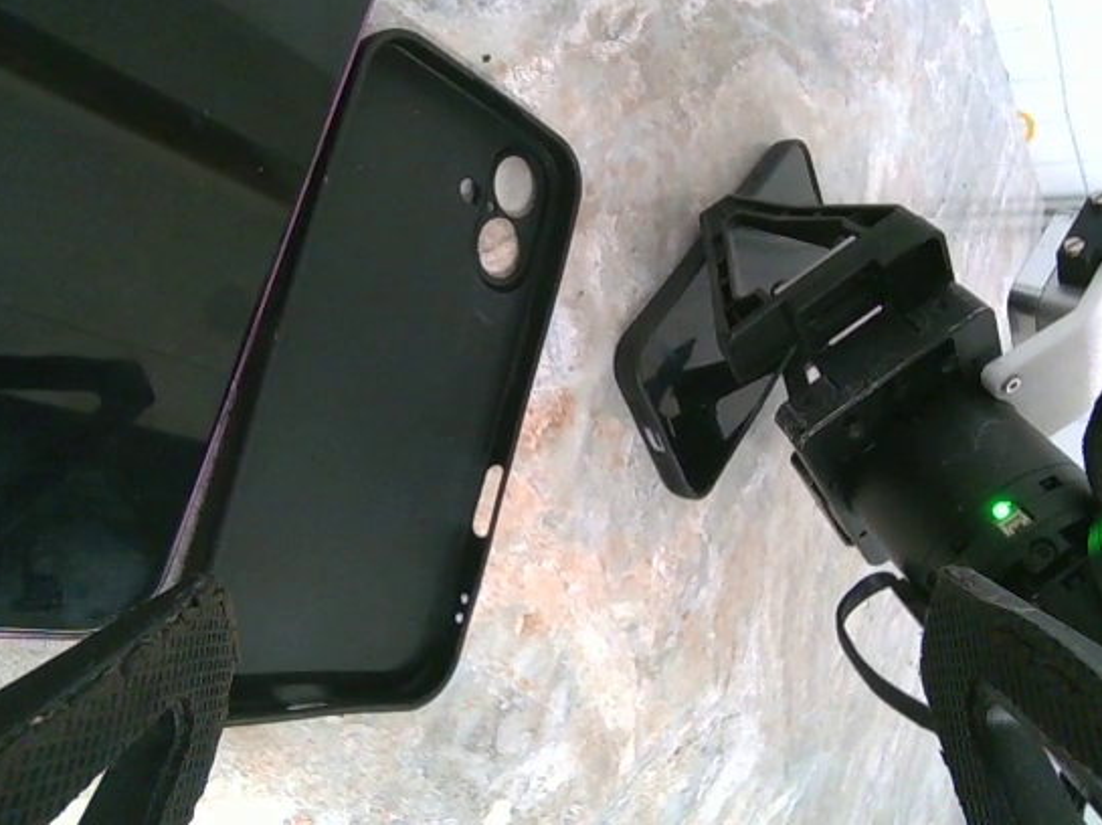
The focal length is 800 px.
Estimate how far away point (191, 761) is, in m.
0.085
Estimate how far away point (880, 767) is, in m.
0.516
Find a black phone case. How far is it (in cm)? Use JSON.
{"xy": [383, 385], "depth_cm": 18.1}
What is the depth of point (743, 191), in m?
0.311
